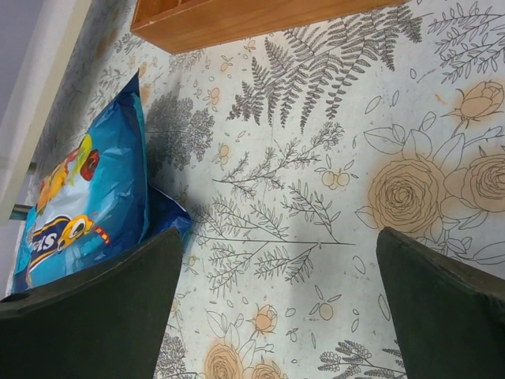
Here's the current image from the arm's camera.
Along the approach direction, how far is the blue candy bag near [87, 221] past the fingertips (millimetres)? 74
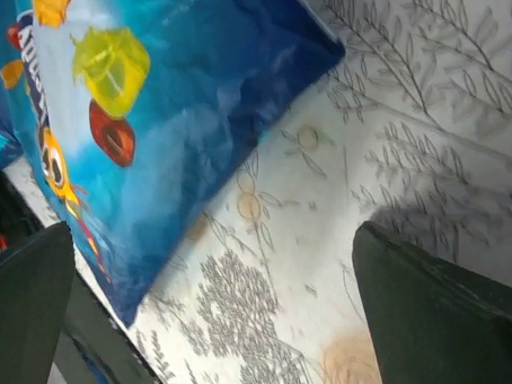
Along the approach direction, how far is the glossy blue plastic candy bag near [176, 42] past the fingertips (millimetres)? 48
